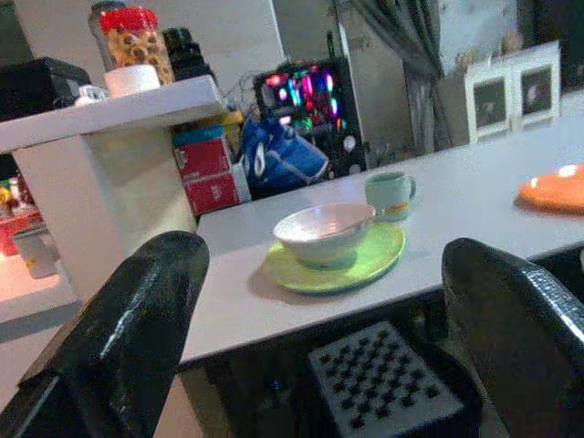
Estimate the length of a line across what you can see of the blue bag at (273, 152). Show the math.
True span ≈ 23.0 cm
Edge pixels: (242, 161), (309, 143)
Span in pixels = √((309 − 242)² + (161 − 143)²) = 69 px
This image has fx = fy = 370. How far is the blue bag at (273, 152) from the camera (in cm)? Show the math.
Depth = focal length × true span ÷ span in pixels = 370 × 23.0 ÷ 69 = 123.3 cm
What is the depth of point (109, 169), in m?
0.573
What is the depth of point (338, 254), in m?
0.510
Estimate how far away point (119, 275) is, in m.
0.072
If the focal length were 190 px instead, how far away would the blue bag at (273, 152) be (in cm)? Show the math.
Depth = focal length × true span ÷ span in pixels = 190 × 23.0 ÷ 69 = 63.3 cm
